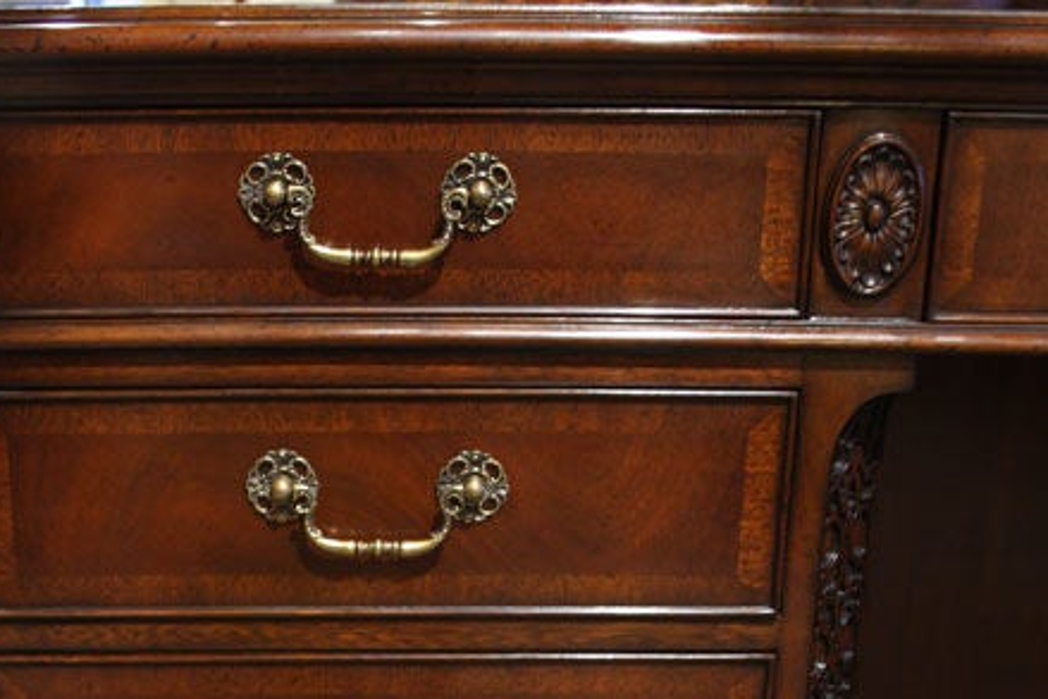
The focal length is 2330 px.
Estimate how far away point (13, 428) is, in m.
1.185
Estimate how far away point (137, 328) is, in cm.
115.8
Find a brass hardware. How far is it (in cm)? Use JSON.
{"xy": [297, 196], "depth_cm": 113.7}
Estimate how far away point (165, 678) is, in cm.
123.1
